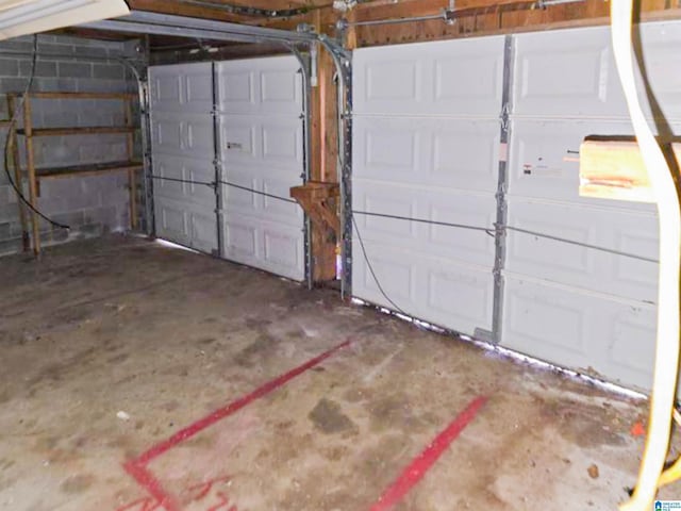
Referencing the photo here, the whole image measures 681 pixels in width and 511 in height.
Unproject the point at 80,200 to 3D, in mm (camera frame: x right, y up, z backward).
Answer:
(-3131, 659, -7051)

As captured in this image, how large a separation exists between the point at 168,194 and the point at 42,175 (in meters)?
1.34

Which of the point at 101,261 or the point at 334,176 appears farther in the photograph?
the point at 101,261

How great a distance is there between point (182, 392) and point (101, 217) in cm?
452

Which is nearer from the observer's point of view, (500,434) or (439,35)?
(500,434)

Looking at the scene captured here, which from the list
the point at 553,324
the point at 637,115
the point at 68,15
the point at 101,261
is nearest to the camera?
the point at 637,115

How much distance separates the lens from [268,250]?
227 inches

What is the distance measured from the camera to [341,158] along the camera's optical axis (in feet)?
15.6

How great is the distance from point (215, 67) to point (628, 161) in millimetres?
5491

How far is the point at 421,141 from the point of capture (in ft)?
13.6

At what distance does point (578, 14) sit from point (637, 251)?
4.65 feet

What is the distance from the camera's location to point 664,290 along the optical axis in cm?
67

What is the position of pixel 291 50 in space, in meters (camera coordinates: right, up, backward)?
(-0.41, 1.68, -4.80)

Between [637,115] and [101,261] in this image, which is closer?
[637,115]

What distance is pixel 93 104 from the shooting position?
22.8 feet

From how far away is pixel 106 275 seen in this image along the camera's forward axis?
18.8 feet

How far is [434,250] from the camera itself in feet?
14.0

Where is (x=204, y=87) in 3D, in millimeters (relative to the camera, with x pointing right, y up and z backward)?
(-1379, 1704, -5957)

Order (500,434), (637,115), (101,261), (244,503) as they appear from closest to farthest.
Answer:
(637,115) → (244,503) → (500,434) → (101,261)

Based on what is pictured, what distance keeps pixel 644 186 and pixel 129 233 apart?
734cm

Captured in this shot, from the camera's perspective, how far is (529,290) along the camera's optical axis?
3.79 m

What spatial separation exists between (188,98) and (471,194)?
3582mm

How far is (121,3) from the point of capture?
1.76 metres
